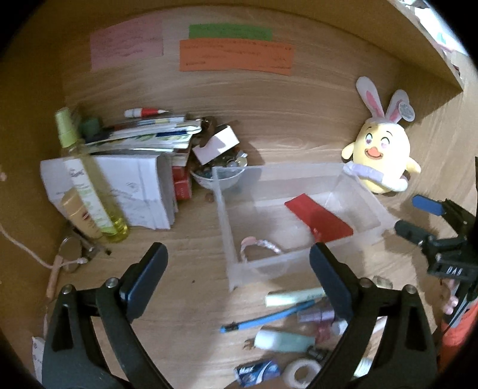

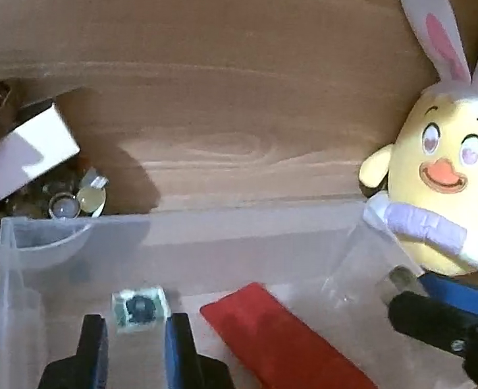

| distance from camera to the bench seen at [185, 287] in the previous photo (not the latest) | 212 mm |
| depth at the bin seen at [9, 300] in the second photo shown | 159 mm |
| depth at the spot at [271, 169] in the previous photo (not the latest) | 294 mm |
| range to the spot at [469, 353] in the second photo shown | 130 mm |
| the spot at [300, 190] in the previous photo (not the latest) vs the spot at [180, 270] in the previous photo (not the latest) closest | the spot at [180, 270] in the previous photo (not the latest) |
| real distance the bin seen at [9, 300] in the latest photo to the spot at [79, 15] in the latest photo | 200 mm |
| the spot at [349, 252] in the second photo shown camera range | 321 mm |
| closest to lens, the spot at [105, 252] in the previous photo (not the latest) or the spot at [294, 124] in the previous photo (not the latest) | the spot at [105, 252] in the previous photo (not the latest) |
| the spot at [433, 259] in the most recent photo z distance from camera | 342 mm |
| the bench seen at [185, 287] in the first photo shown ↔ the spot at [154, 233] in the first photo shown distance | 106 mm |
